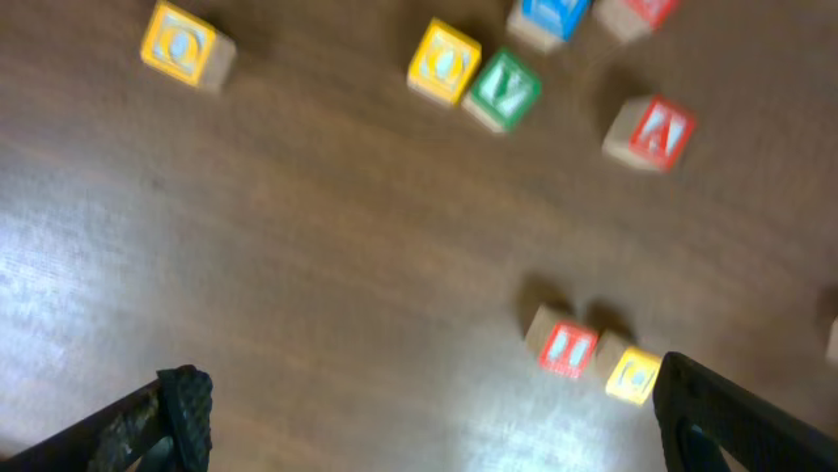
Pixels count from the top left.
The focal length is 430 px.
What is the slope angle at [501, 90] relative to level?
2 degrees
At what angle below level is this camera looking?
78 degrees
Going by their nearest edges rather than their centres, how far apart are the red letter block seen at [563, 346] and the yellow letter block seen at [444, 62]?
14.1 cm
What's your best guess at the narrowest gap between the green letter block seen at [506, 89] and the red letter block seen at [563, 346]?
11.6 cm
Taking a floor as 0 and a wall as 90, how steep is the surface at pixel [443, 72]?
1 degree
